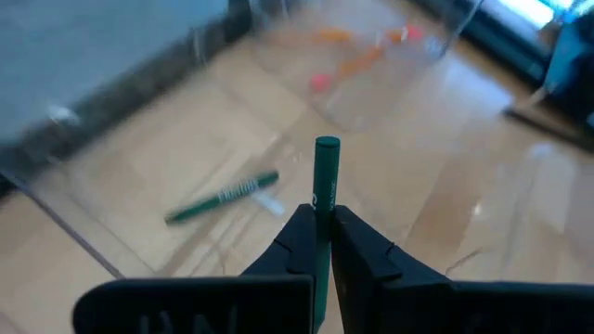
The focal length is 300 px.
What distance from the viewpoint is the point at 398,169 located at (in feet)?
0.95

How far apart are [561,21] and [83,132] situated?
25.82 inches

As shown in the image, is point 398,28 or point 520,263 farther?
point 398,28

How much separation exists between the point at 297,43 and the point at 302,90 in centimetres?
6.5

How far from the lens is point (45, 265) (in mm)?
185

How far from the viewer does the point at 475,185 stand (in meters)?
0.31

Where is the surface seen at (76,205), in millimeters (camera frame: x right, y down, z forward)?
(-153, 24, 204)

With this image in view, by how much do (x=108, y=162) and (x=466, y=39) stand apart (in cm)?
45.9

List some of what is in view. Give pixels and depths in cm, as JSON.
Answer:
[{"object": "dark green crayon", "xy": [324, 176], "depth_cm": 10.0}]

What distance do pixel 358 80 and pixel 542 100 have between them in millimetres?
266

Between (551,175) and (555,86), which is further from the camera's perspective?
(555,86)

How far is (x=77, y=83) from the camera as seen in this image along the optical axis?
0.712 ft

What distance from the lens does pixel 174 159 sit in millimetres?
236

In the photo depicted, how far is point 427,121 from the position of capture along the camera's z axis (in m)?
0.33

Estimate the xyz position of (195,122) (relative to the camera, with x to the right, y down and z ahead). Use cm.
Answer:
(-8.9, -4.1, 25.5)

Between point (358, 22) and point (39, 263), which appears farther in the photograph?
point (358, 22)

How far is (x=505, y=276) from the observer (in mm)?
267

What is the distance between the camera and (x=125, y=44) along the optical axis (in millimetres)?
241
